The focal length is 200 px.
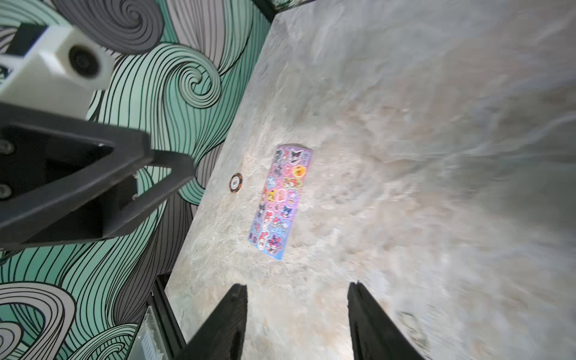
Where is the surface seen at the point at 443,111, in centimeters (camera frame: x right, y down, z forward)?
(16.4, -6.7, 22.1)

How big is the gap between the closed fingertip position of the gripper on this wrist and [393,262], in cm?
16.4

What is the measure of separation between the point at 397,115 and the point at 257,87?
32.4 cm

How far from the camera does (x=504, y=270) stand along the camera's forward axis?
167 millimetres

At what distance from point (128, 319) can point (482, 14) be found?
86.8 cm

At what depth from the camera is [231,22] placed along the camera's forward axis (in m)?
0.489

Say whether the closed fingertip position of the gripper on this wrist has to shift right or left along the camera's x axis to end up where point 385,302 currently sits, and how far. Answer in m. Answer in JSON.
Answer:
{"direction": "right", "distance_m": 0.096}

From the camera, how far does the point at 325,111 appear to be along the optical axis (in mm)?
321

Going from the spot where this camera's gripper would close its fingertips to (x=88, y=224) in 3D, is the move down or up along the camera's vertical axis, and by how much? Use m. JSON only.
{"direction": "up", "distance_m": 0.020}

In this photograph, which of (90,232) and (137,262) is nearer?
(90,232)

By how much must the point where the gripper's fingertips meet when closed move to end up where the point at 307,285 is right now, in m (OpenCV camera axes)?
(0.018, 0.083, 0.174)

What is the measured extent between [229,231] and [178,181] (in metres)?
0.276

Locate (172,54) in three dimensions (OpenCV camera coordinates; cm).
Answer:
(-26.3, -25.0, 43.7)

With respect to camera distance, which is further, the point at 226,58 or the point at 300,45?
the point at 226,58

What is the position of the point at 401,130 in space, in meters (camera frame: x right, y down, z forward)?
(0.130, -0.054, 0.243)

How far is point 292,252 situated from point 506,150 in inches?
10.09

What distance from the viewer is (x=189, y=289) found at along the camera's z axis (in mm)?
435

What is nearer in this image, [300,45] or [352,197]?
[352,197]

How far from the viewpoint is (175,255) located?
0.559 meters

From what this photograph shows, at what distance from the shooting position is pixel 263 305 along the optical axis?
30.5cm

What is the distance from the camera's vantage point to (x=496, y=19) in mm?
212

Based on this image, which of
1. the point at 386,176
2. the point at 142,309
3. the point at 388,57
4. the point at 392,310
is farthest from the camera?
the point at 142,309

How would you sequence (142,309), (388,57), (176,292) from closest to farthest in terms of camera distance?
(388,57)
(176,292)
(142,309)

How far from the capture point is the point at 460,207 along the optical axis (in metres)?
0.194

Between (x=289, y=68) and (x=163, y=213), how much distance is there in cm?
44.6

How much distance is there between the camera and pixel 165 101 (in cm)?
45.6

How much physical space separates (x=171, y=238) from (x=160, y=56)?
16.16 inches
